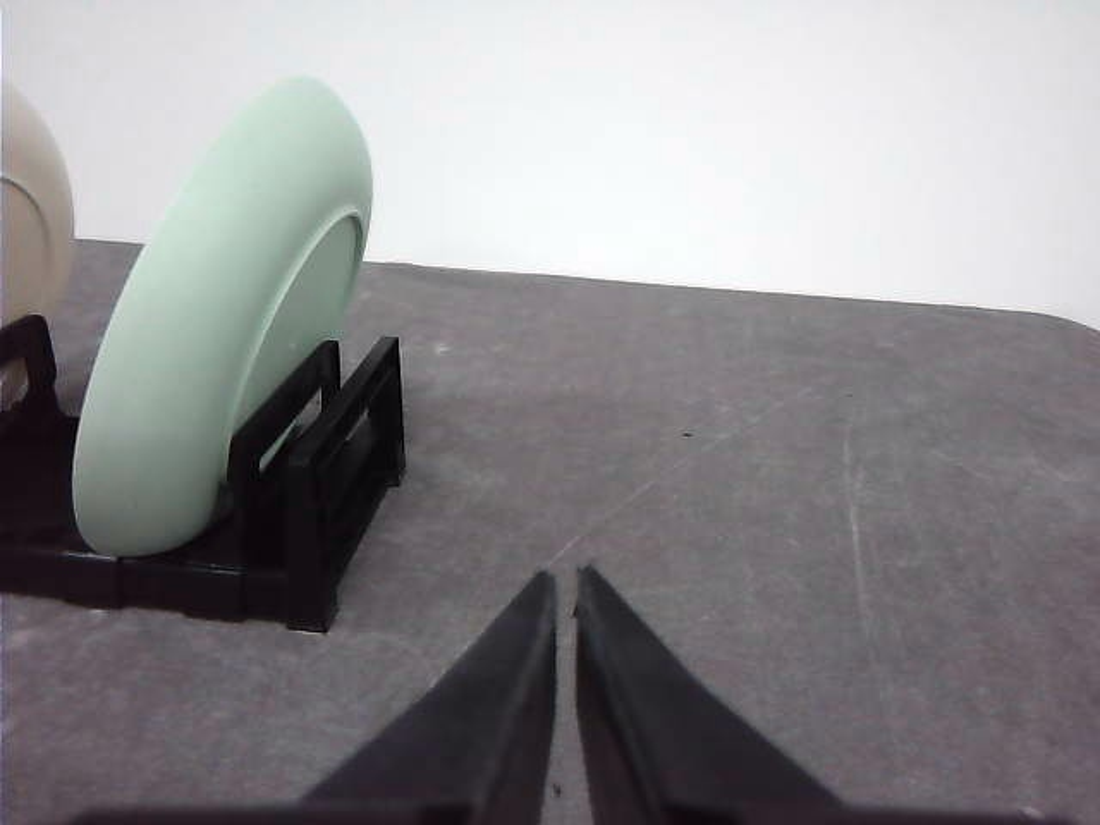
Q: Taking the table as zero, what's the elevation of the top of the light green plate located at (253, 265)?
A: Measured up from the table, the highest point of the light green plate located at (253, 265) is at 7.4 inches.
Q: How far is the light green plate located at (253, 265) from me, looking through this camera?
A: The distance between the lens and the light green plate located at (253, 265) is 9.5 inches.
